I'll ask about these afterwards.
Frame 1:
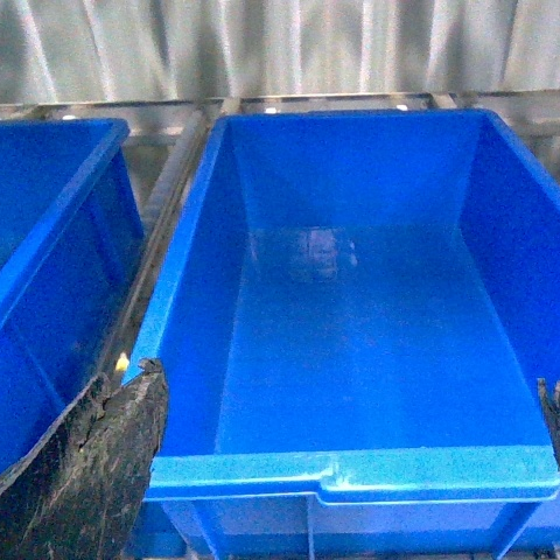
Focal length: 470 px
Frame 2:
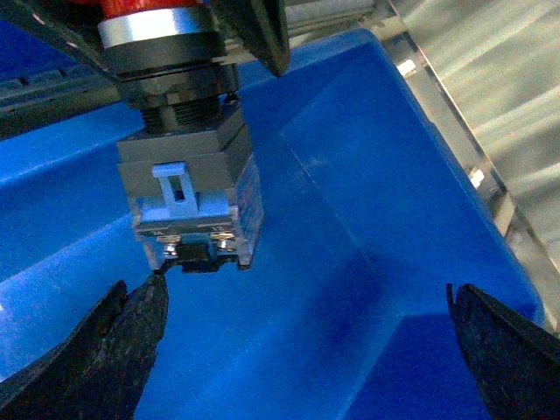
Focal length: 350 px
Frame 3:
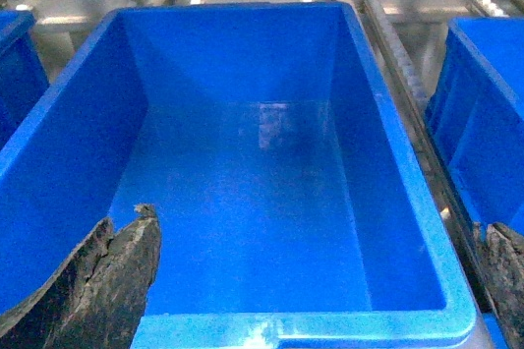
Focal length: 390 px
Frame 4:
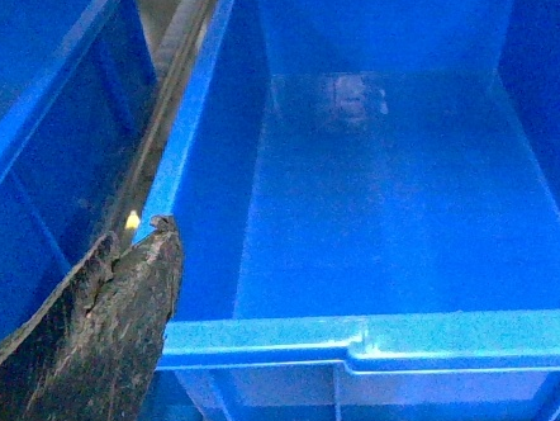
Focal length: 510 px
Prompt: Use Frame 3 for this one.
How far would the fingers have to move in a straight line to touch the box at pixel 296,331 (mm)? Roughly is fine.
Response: 139

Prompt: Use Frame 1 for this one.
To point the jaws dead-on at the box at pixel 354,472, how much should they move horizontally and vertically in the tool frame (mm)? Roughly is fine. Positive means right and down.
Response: [9, 120]

